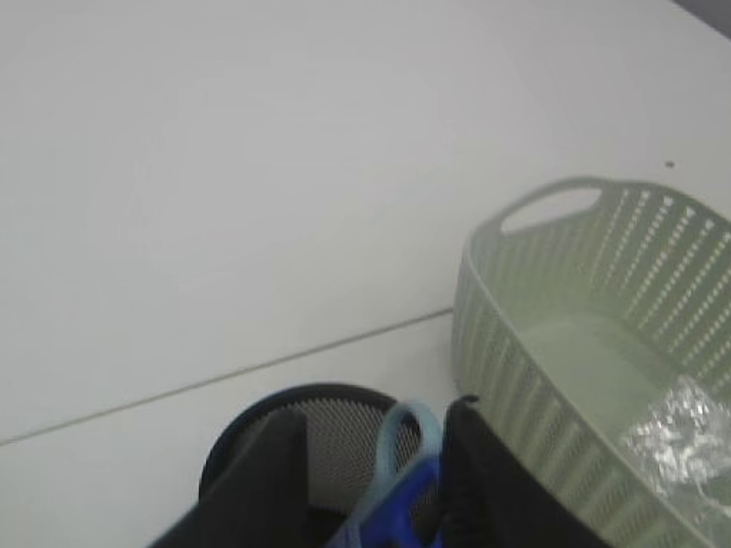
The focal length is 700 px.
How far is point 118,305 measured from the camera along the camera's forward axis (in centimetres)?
38.0

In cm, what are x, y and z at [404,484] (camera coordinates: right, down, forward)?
(1.1, 6.2, 20.8)

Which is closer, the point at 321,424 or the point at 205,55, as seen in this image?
the point at 321,424

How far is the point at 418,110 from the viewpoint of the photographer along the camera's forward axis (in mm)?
553

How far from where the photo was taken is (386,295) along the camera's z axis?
1.347 feet

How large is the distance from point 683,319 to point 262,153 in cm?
28.7

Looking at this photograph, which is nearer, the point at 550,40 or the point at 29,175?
the point at 29,175

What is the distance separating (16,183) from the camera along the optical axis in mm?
436

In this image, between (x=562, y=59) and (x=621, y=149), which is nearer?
(x=621, y=149)

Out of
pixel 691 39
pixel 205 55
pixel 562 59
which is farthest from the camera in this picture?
pixel 691 39

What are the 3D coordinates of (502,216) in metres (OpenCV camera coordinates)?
(0.067, -0.028, 0.345)

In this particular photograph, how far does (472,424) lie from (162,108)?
0.455 metres

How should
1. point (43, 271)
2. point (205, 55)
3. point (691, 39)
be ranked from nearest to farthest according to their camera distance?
1. point (43, 271)
2. point (205, 55)
3. point (691, 39)

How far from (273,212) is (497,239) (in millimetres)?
158

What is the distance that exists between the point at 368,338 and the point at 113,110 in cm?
26.1

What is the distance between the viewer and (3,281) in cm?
38.3

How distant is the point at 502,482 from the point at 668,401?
11.90 inches

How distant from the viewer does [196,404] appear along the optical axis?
34.3 centimetres

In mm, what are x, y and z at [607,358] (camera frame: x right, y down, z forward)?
(136, 48, 399)

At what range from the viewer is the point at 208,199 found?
44.9 centimetres

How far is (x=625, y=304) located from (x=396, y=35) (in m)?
0.344

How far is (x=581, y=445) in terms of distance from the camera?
261 mm

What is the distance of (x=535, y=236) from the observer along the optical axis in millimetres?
370
